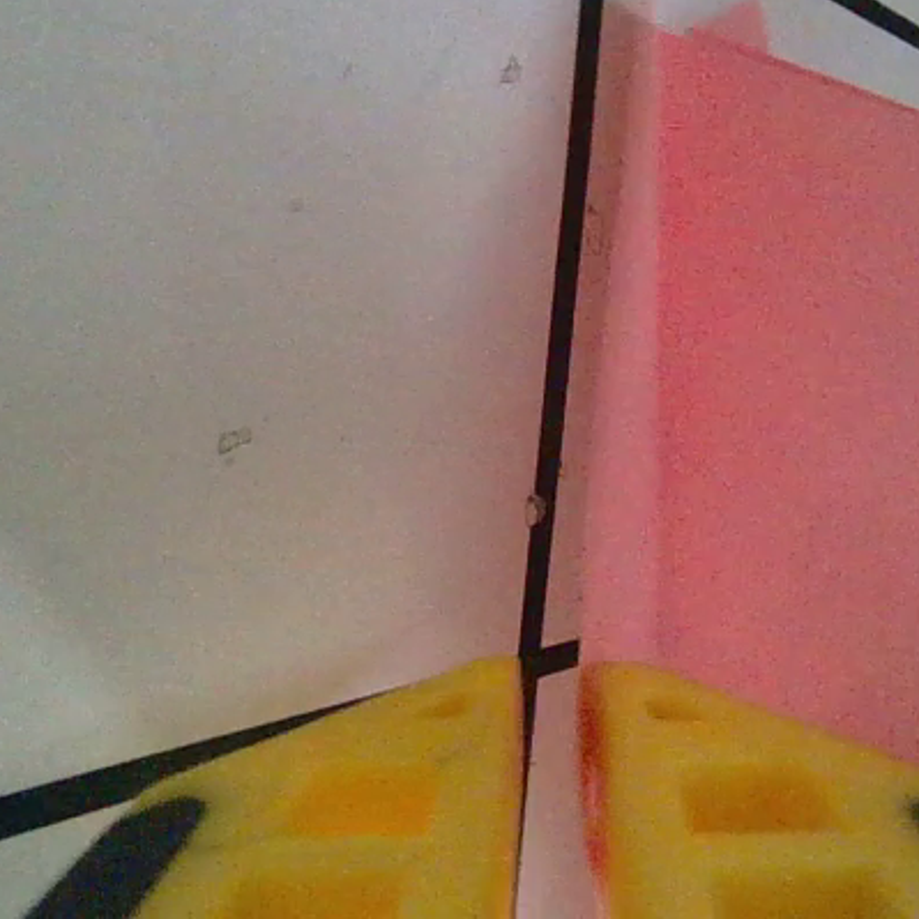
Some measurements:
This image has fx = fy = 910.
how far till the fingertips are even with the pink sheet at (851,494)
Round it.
roughly 4 cm
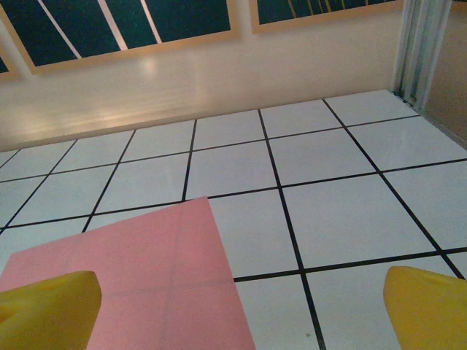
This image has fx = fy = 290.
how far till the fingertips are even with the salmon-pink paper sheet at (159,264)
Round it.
roughly 11 cm
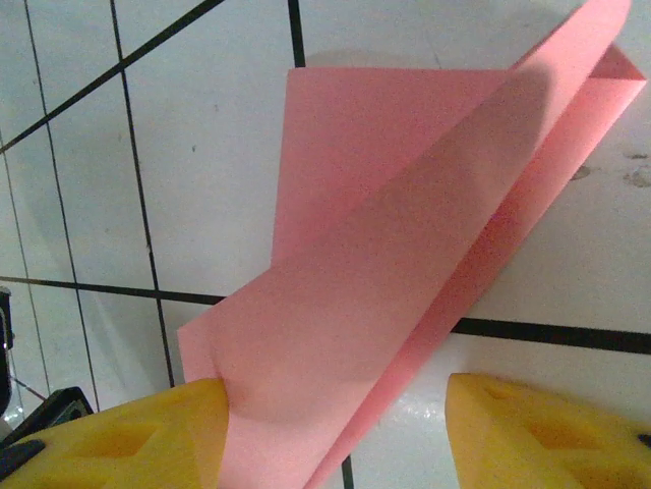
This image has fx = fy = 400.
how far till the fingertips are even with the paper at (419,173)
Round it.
roughly 1 cm
